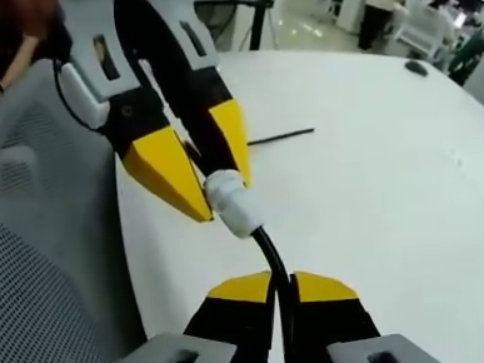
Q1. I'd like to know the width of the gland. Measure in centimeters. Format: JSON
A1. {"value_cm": 2.0}

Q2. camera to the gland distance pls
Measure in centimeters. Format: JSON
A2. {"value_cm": 11.9}

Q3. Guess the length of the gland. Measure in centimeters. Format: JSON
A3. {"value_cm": 3.3}

